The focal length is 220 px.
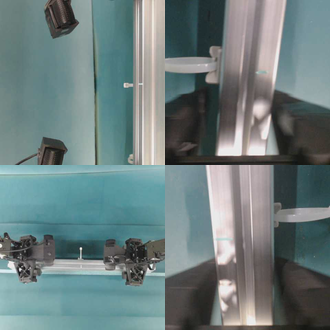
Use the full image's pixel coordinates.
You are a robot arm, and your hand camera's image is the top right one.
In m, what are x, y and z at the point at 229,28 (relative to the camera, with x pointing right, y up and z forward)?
(-0.009, 0.028, 0.114)

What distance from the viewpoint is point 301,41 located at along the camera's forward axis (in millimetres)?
158

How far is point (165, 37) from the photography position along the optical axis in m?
0.147

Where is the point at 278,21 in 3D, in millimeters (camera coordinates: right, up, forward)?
(16, 32, 115)

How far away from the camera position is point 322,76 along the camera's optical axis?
6.50 inches

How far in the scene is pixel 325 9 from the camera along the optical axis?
15.4 centimetres

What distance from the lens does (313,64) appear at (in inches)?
6.40

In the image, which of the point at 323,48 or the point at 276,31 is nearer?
the point at 276,31

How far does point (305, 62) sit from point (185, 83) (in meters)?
0.090

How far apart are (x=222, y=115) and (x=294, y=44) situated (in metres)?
0.075

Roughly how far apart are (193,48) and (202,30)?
14mm

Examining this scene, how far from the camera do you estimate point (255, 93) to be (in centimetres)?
12.1

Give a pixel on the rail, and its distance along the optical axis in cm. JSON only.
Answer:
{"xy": [249, 68], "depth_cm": 11.9}

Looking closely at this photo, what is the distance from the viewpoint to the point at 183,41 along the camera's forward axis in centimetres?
14.8

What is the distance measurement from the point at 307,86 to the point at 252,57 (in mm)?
66

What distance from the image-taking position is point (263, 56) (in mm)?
118

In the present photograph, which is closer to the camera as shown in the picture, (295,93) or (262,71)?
(262,71)
